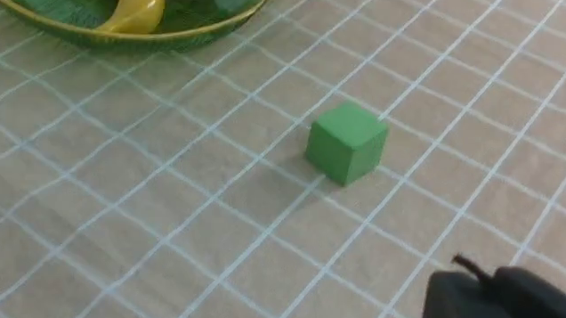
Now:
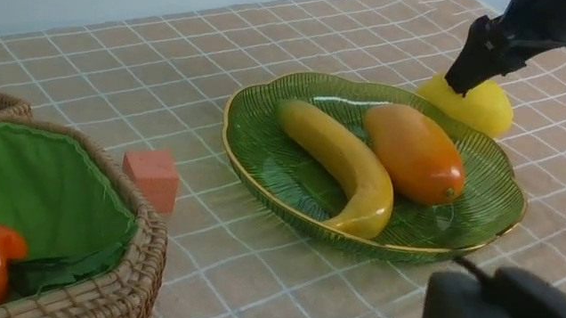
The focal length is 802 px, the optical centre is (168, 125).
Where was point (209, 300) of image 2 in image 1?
out of view
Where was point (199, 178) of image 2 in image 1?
out of view
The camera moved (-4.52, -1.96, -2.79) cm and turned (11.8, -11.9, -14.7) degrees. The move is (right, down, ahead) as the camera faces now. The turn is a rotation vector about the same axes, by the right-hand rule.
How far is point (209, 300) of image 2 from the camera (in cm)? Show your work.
Same point in image 1: out of view, so can't triangulate
Depth ~ 56.4 cm
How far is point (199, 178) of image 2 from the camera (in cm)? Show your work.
Same point in image 1: out of view, so can't triangulate
Depth ~ 68.5 cm
